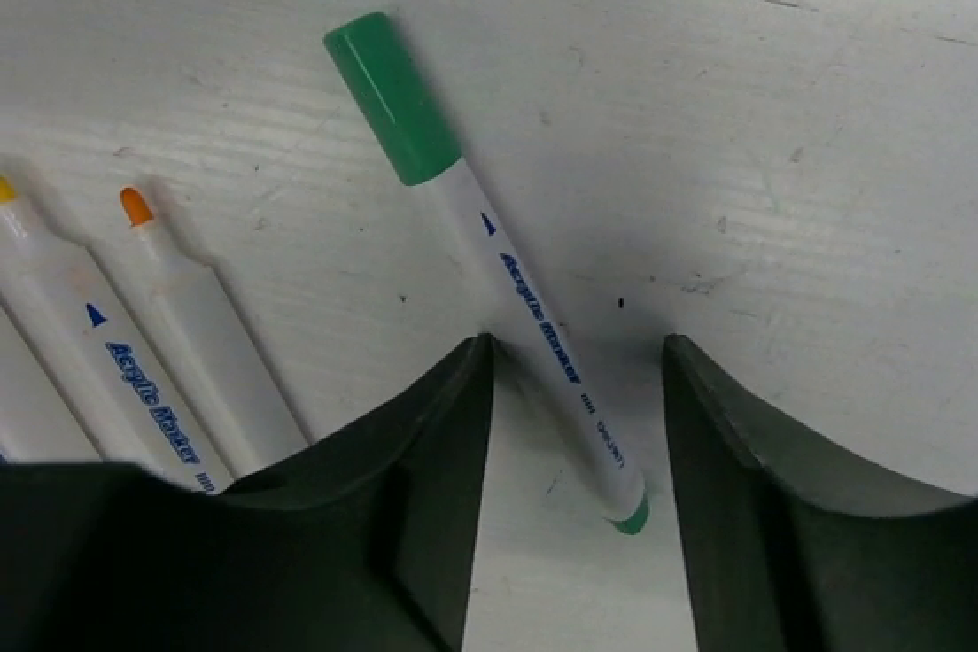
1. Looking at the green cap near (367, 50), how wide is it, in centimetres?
It measures about 1.2 cm.
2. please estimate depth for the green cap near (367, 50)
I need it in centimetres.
Roughly 12.3 cm from the viewpoint.
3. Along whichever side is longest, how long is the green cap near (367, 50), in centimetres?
Probably 3.1 cm.
